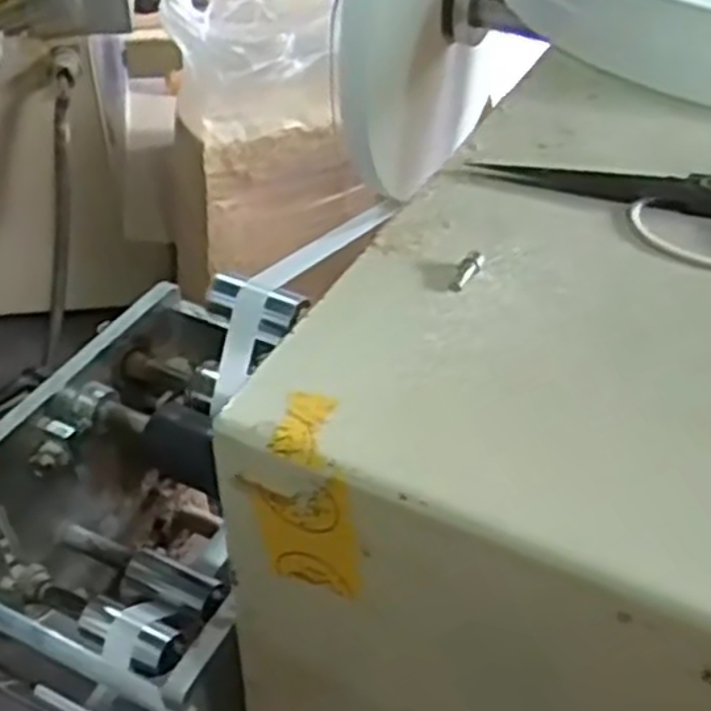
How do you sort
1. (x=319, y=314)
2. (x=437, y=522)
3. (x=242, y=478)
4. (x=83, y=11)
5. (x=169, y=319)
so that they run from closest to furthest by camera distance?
(x=437, y=522)
(x=242, y=478)
(x=319, y=314)
(x=169, y=319)
(x=83, y=11)

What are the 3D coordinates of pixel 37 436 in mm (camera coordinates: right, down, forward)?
(-254, 66, 712)

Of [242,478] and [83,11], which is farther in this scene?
[83,11]

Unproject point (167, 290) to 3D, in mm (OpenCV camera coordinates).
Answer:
(-171, -57, 827)

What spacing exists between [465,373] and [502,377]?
0.049ft

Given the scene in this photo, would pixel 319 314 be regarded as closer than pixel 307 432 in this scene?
No

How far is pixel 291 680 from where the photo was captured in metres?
0.426

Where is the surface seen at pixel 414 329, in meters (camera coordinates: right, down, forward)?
(0.024, -0.010, 0.376)

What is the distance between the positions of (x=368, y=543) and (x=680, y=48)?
0.331 meters

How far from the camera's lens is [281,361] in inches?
13.99

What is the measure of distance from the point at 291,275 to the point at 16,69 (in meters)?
1.388

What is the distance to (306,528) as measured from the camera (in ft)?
1.131

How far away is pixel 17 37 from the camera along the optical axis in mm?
1846

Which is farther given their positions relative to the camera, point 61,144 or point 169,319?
point 61,144

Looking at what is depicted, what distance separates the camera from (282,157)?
1799mm

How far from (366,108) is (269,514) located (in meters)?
0.529

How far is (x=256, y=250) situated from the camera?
189.9cm

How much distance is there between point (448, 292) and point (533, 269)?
4.4cm

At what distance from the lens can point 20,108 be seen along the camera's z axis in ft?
6.272

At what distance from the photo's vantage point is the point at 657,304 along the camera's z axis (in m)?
0.391

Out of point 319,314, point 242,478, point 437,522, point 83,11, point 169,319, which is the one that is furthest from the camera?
point 83,11

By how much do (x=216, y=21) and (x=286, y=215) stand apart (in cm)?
38.3

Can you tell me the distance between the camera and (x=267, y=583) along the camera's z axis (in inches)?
15.04
